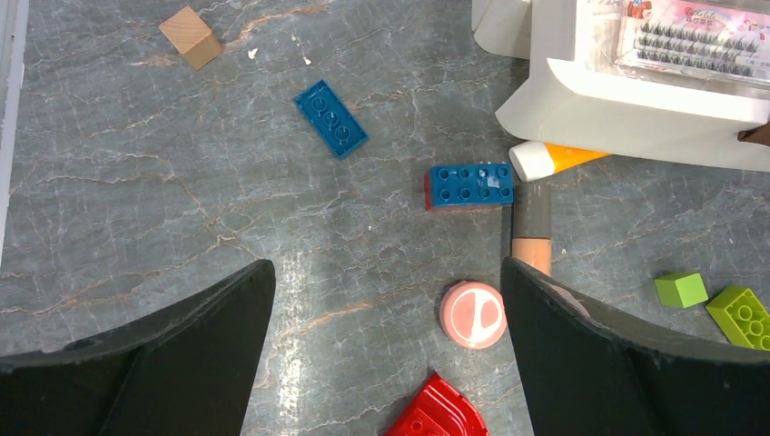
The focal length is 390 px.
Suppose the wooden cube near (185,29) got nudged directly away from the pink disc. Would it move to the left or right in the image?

left

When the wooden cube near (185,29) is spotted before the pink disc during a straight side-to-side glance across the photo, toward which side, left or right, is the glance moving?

right

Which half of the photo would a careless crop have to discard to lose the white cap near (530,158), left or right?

right

